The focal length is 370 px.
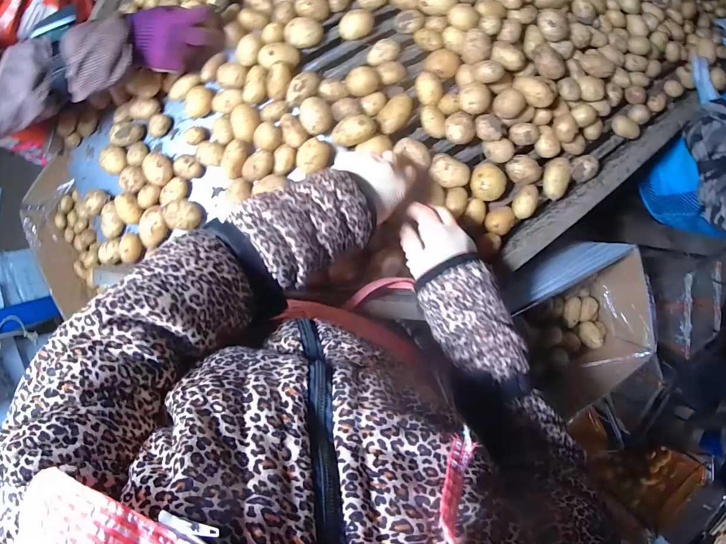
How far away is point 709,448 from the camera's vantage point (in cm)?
64.3

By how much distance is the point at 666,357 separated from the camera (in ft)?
2.773

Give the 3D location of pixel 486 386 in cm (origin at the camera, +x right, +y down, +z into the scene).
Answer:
(12.1, 11.8, 34.6)

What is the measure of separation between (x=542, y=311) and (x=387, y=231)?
14.54 inches

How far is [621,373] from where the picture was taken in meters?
0.555

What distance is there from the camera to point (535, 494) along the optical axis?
0.227m

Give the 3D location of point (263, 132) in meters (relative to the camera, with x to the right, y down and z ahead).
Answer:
(-0.139, -0.182, 0.457)

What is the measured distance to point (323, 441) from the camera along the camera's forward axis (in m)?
0.192

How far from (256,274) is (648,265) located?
1018 mm

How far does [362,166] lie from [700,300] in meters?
1.090

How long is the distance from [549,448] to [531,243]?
0.952 ft

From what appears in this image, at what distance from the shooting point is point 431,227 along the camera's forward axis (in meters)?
0.399

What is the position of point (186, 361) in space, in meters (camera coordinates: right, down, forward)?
(-0.128, 0.065, 0.237)

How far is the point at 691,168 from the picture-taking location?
0.485 meters

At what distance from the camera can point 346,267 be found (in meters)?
0.486

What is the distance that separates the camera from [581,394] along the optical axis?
0.556 m

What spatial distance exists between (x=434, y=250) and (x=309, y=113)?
0.251 metres

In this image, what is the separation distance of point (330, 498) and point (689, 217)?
0.863m
